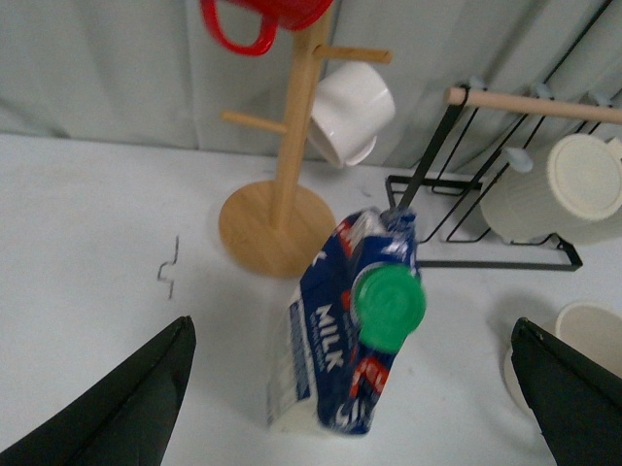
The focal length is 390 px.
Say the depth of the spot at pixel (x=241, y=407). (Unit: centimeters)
Looks like 31.6 cm.
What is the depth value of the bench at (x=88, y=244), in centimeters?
Roughly 37.8 cm from the viewpoint.
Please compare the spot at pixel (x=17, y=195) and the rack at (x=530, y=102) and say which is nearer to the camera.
The rack at (x=530, y=102) is nearer the lens.
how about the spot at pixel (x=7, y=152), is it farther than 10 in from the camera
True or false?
true
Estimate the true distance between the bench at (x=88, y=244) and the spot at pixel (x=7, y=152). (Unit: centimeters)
They're about 16.0 cm apart.
